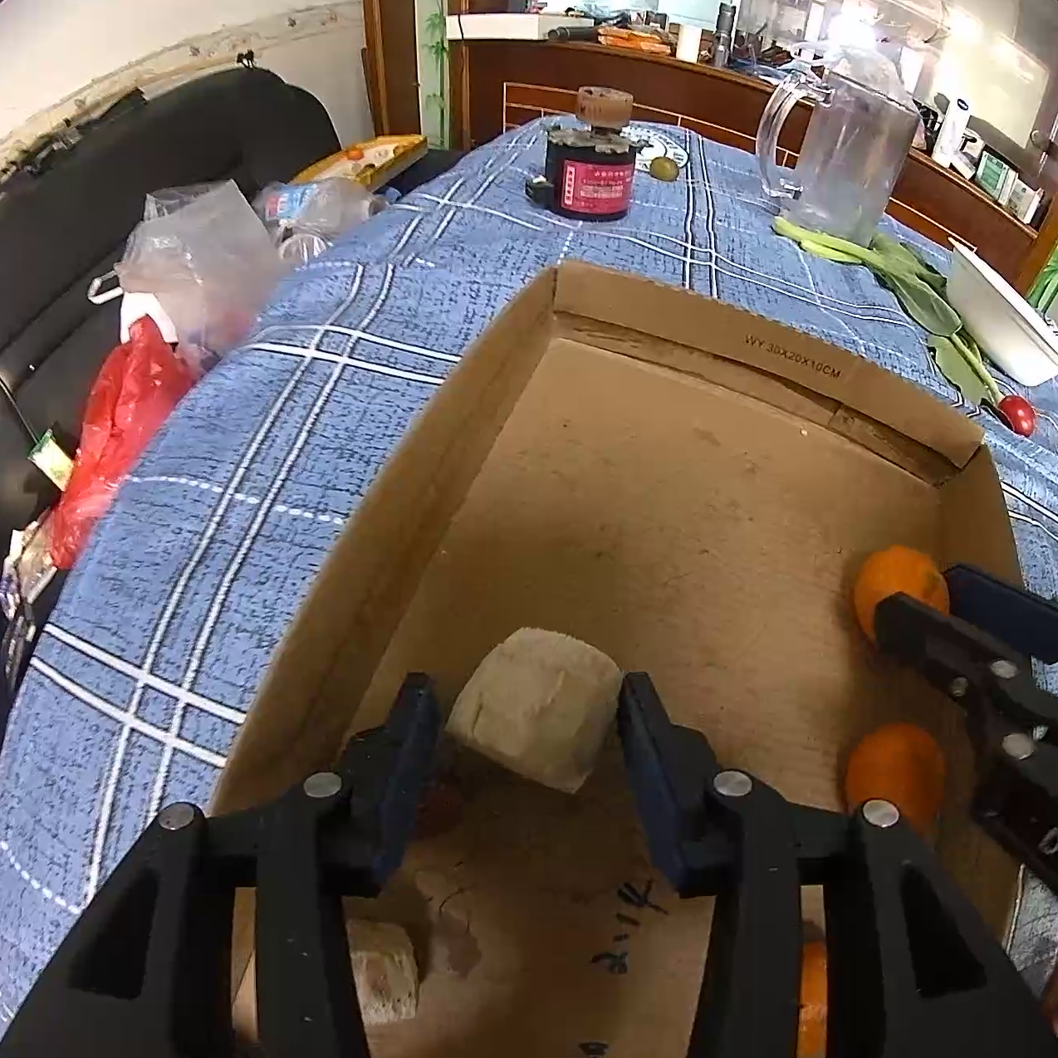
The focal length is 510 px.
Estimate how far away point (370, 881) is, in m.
0.062
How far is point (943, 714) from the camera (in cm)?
13.1
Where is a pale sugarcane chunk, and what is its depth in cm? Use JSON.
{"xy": [531, 715], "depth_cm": 9.8}
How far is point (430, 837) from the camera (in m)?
0.114
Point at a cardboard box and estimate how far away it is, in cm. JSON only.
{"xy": [697, 508], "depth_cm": 16.6}
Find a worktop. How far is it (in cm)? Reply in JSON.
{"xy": [215, 457], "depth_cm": 16.2}
